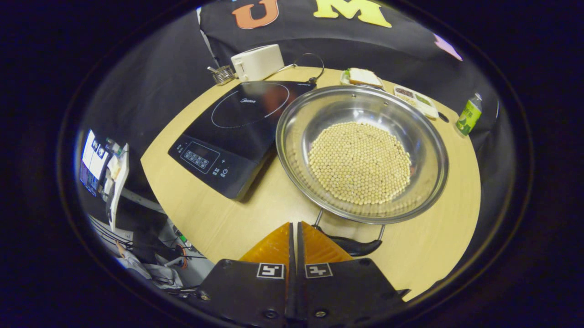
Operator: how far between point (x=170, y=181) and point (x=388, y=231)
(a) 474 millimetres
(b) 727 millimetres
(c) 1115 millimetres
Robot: (a) 474 millimetres
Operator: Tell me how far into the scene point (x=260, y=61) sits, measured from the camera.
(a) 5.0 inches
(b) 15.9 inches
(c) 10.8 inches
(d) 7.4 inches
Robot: (b) 15.9 inches
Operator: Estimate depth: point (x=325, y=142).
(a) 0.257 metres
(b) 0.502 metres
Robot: (a) 0.257 metres
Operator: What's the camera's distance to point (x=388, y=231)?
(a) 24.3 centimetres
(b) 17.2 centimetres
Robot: (b) 17.2 centimetres
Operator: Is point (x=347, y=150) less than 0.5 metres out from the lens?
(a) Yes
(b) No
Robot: (a) Yes
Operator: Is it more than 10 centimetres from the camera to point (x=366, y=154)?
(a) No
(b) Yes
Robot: (b) Yes
